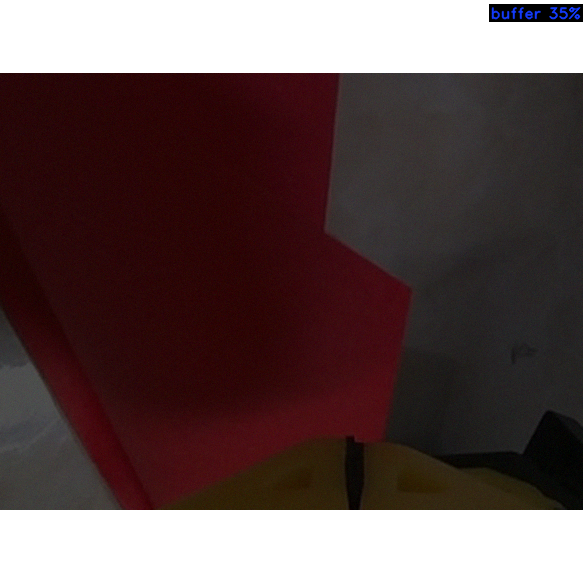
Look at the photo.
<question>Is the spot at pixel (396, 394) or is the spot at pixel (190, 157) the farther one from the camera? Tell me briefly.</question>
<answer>The spot at pixel (396, 394) is the farther one.</answer>
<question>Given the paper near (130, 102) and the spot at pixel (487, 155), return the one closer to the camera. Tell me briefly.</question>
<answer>Closer: the paper near (130, 102)</answer>
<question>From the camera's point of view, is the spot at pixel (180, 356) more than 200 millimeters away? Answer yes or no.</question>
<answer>No.</answer>
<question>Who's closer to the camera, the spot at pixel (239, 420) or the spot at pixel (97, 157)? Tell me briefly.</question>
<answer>the spot at pixel (97, 157)</answer>
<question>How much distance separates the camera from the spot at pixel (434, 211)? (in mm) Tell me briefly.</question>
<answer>160 millimeters or so.</answer>
